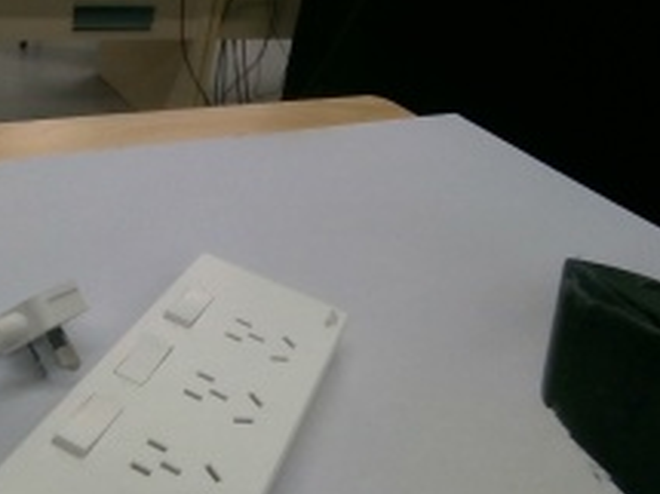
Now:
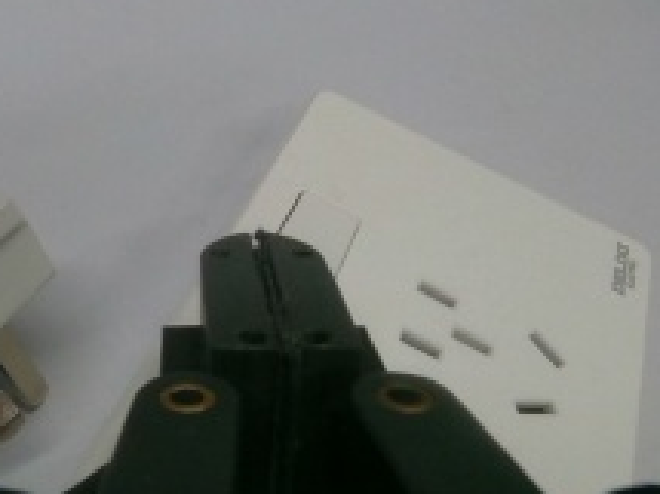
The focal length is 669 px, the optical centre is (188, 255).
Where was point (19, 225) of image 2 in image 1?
[76, 288]
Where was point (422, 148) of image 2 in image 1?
[245, 274]
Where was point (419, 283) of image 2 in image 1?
[236, 318]
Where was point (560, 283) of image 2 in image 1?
[300, 322]
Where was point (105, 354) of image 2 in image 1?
[105, 354]
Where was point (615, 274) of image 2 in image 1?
[327, 320]
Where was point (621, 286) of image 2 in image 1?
[329, 324]
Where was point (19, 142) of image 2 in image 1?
[67, 278]
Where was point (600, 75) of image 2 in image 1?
[364, 257]
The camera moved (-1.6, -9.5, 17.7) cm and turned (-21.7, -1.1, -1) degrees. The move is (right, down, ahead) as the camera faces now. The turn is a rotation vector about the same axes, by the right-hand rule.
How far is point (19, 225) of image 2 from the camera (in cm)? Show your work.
Same point in image 1: (76, 288)
Lens distortion: small
Corrected for the turn = (76, 288) rotated by (21.7, 1.1, 1) degrees = (85, 25)
Parallax in y = 25 − 225 = -200 px
Pixels from centre = 25 − 255 = -230 px
Depth = (focal length × move down − pixels from centre × move ahead) ÷ parallax = (669 × (-9.5) − (-230) × 17.7) ÷ (-200) = (-6355.5 − (-4071)) ÷ (-200) = -2284.5 ÷ (-200) = 11.4 cm
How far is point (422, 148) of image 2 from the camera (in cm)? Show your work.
Same point in image 1: (245, 274)
Lens distortion: small
Corrected for the turn = (245, 274) rotated by (21.7, 1.1, 1) degrees = (264, 12)
Parallax in x = 264 − 422 = -158 px
Pixels from centre = 264 − 188 = 76 px
Depth = (focal length × move right − pixels from centre × move ahead) ÷ parallax = (669 × (-1.6) − 76 × 17.7) ÷ (-158) = (-1070.4 − 1345.2) ÷ (-158) = -2415.6 ÷ (-158) = 15.3 cm
